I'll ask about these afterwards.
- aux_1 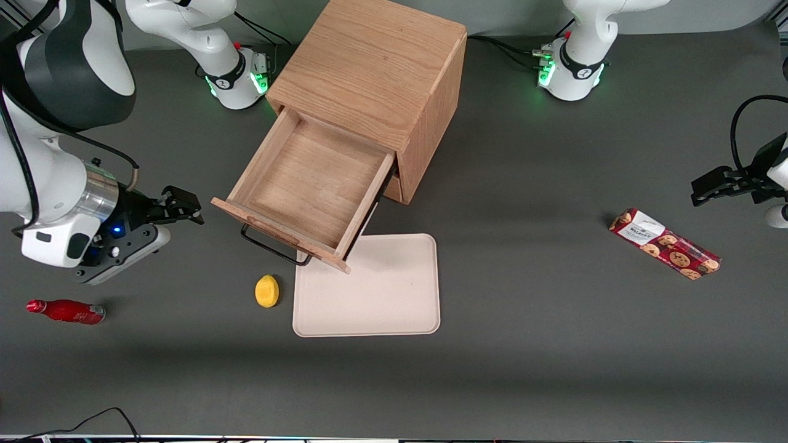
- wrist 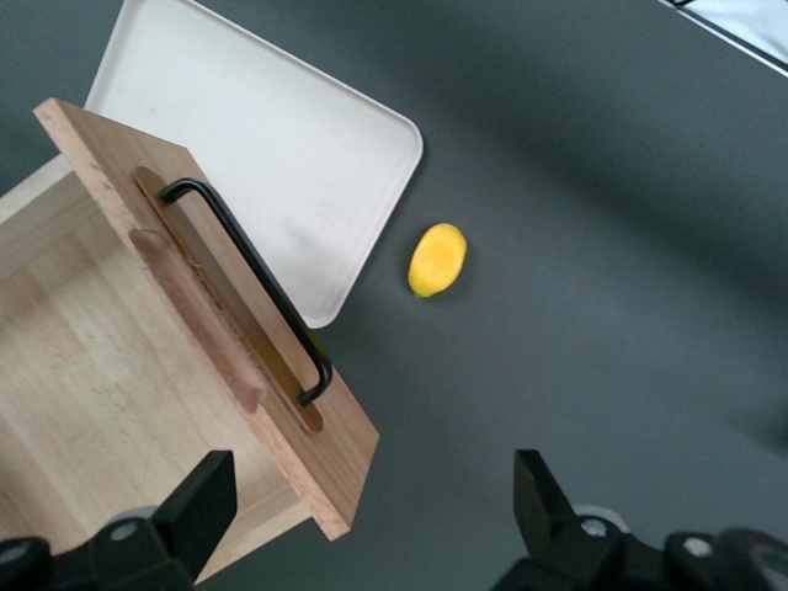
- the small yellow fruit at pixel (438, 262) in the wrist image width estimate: 2.3 in
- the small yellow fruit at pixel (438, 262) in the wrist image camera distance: 20.2 in
